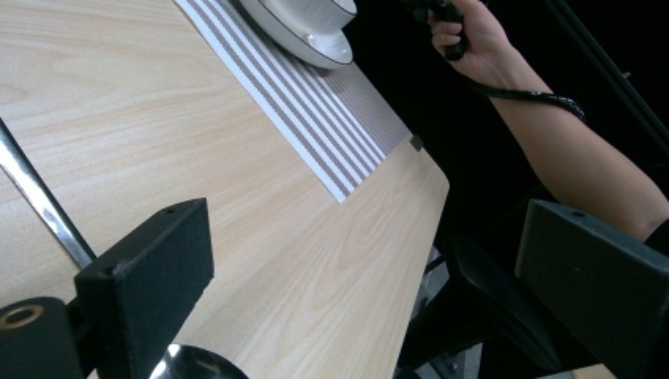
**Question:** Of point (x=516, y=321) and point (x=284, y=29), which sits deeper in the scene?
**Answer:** The farther one is point (x=516, y=321).

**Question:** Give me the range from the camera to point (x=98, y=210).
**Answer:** Approximately 146 millimeters.

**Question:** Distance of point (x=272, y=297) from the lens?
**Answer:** I'd say 184 millimeters.

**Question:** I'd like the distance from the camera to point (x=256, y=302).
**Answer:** The camera is 175 millimeters from point (x=256, y=302).

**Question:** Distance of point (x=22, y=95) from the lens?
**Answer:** Roughly 151 millimeters.

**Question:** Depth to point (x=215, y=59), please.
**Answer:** It's roughly 273 millimeters from the lens.

